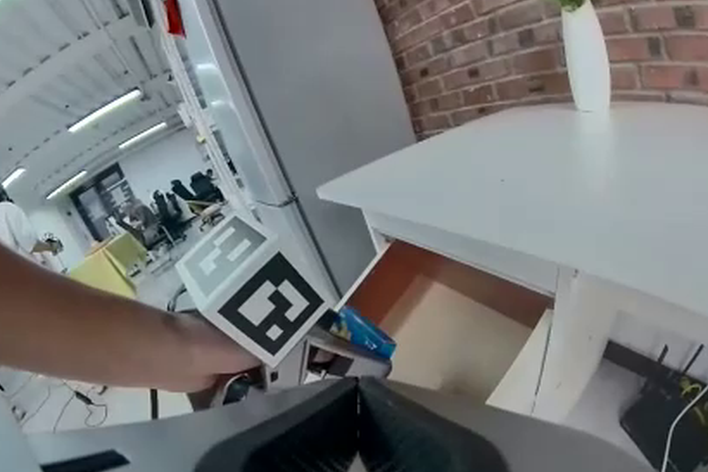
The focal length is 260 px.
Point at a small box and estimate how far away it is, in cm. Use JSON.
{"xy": [240, 277], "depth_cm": 15.7}
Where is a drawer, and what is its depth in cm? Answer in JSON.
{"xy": [458, 324], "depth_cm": 39.4}
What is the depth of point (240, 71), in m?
0.547
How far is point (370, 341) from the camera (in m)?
0.283
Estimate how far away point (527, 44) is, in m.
0.470
